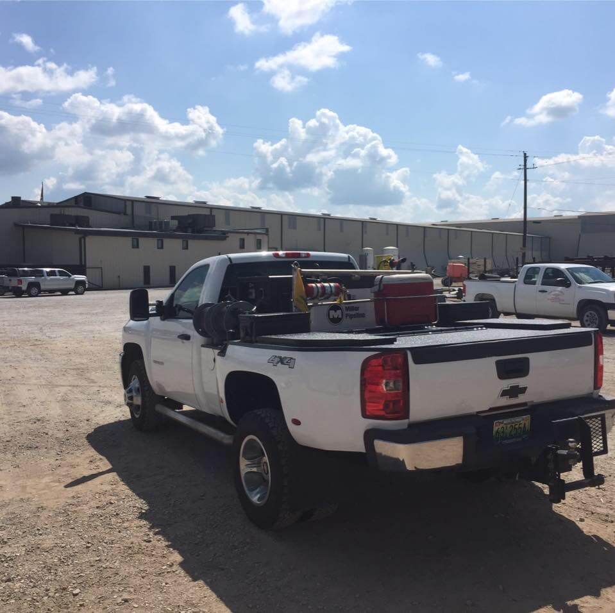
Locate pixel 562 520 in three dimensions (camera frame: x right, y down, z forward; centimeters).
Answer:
(187, 157, 448)

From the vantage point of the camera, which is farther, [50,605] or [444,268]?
[444,268]

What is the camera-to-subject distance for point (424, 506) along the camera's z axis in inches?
187

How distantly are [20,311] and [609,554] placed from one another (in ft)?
81.6

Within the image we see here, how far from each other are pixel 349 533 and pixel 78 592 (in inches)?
70.5

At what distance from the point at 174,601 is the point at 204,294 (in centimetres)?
279

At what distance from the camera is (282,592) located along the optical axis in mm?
3541

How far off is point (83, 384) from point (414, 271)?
6.09 m

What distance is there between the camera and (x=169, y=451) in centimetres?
629

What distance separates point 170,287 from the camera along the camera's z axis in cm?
4922

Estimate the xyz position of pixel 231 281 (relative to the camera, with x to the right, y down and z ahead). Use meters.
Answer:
(-0.70, -0.23, 5.64)

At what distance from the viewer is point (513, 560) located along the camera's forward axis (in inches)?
152

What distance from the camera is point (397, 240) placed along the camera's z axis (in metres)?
73.9

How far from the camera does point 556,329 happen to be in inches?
183

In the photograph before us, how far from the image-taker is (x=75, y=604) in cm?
348

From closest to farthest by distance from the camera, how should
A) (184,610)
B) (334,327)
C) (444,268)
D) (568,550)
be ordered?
1. (184,610)
2. (568,550)
3. (334,327)
4. (444,268)

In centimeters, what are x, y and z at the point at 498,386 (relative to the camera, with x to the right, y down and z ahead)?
(119, 50, 382)

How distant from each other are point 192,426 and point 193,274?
1542mm

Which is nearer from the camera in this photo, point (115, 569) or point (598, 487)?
point (115, 569)

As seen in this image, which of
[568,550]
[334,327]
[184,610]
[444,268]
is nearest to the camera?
[184,610]

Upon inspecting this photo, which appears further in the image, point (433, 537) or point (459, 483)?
point (459, 483)

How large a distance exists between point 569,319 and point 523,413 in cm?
1363

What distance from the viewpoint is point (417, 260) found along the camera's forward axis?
75625 mm
